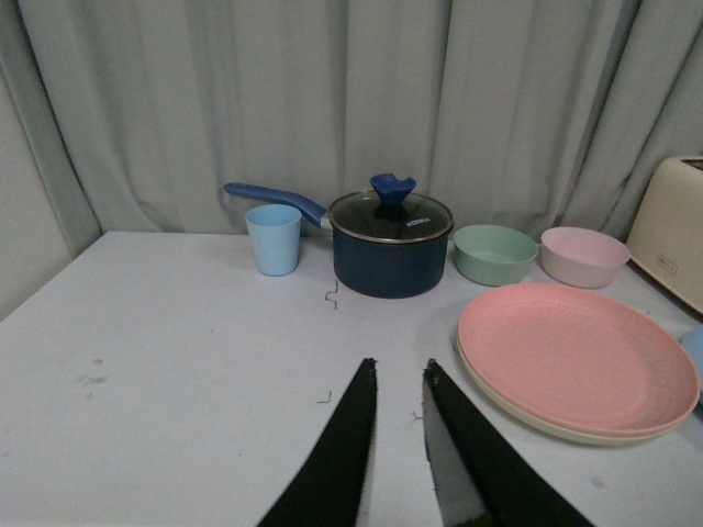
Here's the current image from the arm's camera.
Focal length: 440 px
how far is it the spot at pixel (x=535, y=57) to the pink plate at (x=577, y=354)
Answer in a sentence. The Euclidean distance from the spot at pixel (x=535, y=57) to the pink plate at (x=577, y=354) measures 0.375 metres.
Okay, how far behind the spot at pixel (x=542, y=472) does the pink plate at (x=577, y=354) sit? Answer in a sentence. The depth gap between the spot at pixel (x=542, y=472) and the farther pink plate at (x=577, y=354) is 0.119 metres.
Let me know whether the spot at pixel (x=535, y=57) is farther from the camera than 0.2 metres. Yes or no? Yes.
